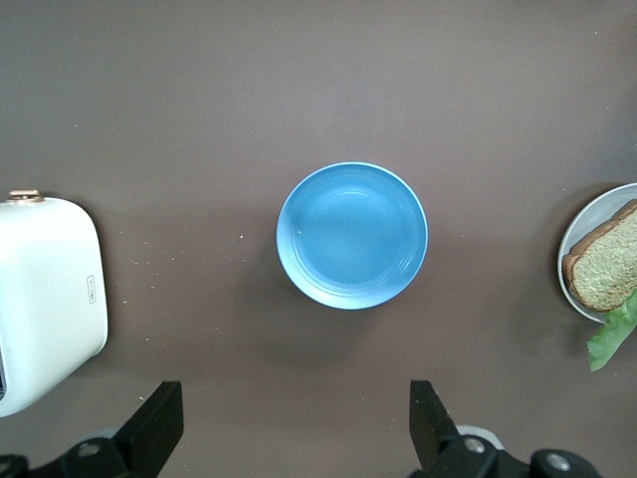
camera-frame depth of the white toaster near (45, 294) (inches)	16.7
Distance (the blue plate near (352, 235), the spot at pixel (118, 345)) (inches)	15.1
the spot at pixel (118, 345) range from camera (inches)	22.5
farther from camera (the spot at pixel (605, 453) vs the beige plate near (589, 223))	spot at pixel (605, 453)
